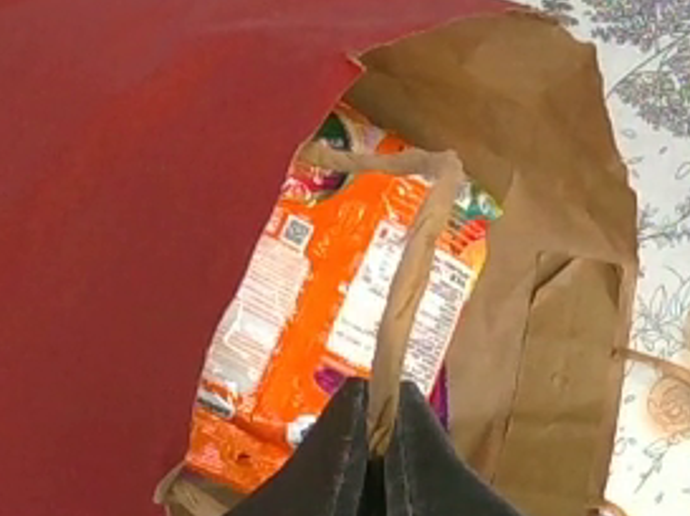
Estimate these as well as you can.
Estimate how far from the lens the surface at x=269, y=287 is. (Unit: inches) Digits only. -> 15.6
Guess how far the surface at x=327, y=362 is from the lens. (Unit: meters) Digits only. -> 0.401
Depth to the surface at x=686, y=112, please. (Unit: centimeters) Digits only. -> 47.4
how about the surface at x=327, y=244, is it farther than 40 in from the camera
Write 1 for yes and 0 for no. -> 0
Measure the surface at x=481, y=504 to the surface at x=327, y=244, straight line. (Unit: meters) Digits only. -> 0.315
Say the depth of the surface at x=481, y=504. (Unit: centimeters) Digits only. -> 9.4
